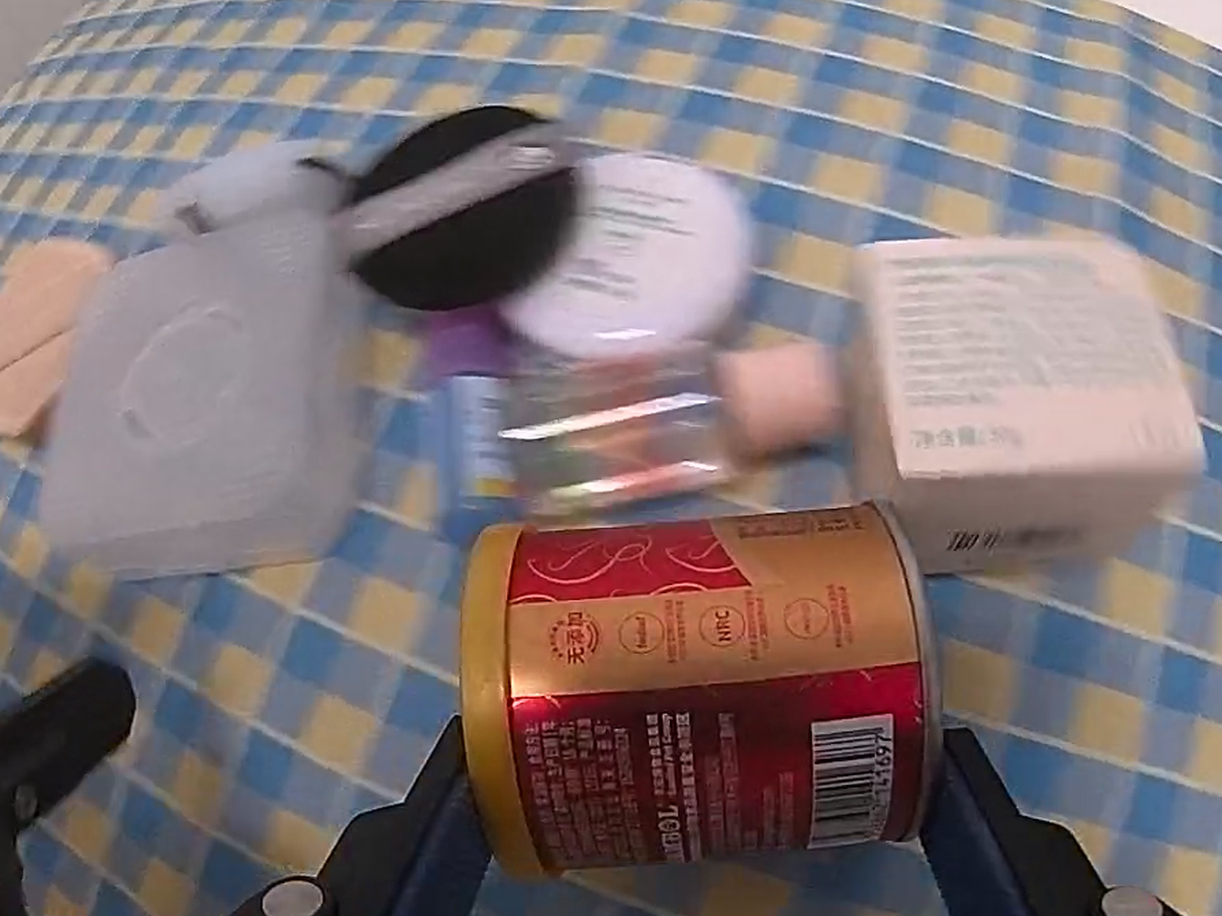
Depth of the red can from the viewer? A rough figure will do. ~4 inches
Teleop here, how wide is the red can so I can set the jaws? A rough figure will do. ~2 inches
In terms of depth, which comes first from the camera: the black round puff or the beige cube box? the beige cube box
